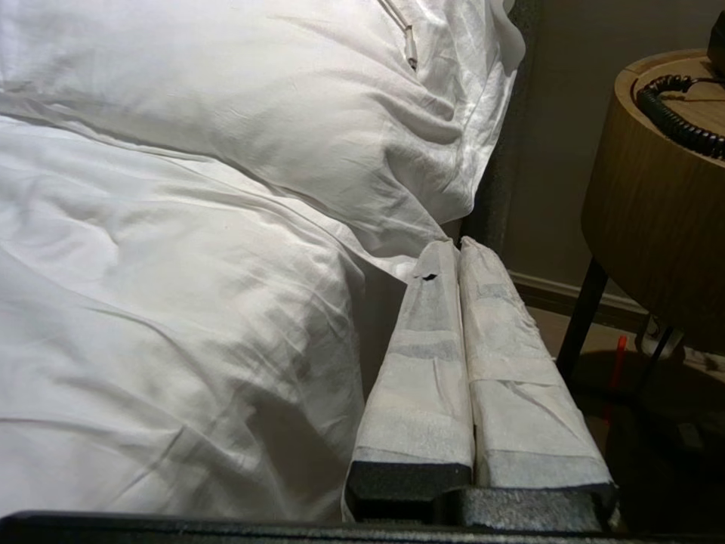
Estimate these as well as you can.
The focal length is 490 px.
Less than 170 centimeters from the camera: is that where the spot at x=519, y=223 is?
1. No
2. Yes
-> 2
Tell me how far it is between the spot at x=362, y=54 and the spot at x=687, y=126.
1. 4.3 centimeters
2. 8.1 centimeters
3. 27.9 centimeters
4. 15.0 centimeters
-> 3
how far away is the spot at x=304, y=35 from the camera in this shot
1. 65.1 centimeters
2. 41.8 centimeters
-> 2
